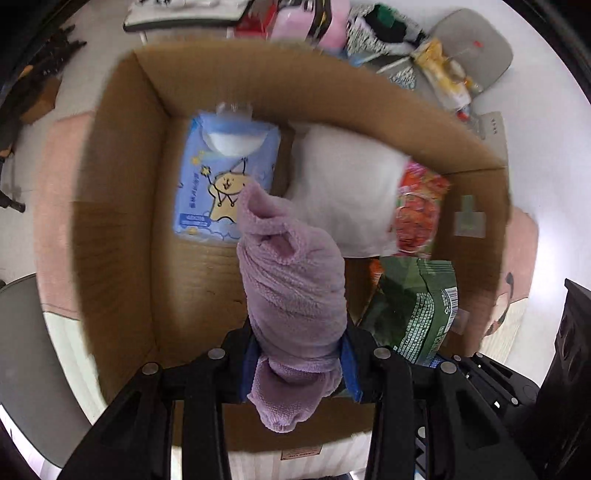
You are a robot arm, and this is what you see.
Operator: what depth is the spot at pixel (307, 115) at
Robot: Around 16.7 centimeters.
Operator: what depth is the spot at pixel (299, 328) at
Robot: Around 7.9 centimeters.
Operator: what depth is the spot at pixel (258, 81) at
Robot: Around 12.2 centimeters.
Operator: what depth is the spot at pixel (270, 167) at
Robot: Around 16.0 centimeters.
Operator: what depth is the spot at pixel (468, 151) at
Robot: Around 16.6 centimeters.
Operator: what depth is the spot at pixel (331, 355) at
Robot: Around 8.6 centimeters.
